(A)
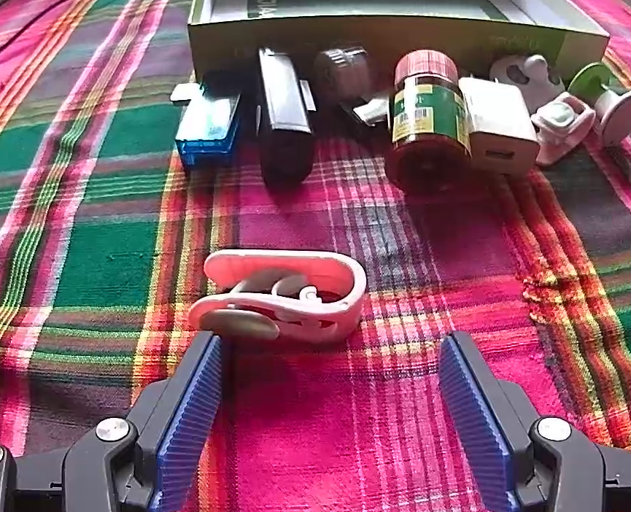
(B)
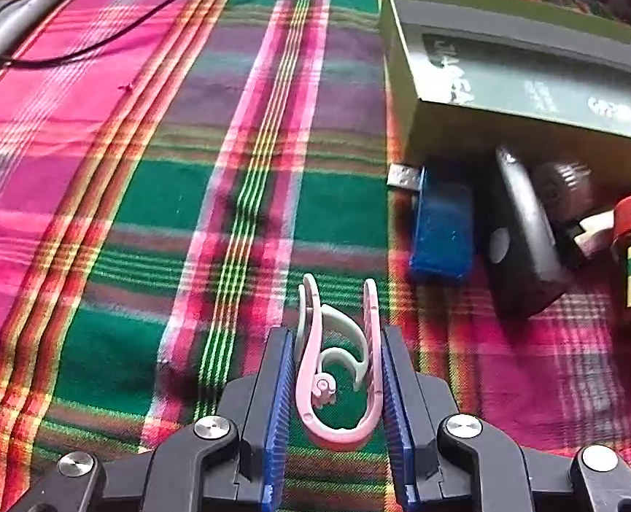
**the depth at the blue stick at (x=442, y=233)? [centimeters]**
15.9 centimetres

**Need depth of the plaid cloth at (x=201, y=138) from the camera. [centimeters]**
20.4 centimetres

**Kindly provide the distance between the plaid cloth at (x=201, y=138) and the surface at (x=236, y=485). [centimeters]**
17.0 centimetres

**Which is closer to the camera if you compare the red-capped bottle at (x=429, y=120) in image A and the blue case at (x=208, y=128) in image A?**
the red-capped bottle

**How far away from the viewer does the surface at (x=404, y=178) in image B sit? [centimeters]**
17.9 centimetres

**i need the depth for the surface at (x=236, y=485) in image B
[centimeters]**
6.9 centimetres

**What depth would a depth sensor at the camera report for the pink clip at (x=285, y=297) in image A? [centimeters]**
12.3 centimetres

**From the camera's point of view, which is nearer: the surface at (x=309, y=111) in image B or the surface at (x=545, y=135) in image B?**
the surface at (x=545, y=135) in image B

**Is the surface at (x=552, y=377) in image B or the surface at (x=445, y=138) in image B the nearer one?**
the surface at (x=552, y=377) in image B

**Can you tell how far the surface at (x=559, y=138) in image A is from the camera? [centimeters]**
17.0 centimetres

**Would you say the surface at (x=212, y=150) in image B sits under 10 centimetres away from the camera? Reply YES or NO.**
NO

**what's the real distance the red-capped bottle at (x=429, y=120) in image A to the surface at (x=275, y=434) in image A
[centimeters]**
11.2 centimetres

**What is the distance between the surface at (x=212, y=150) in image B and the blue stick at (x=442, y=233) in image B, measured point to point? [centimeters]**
11.0 centimetres

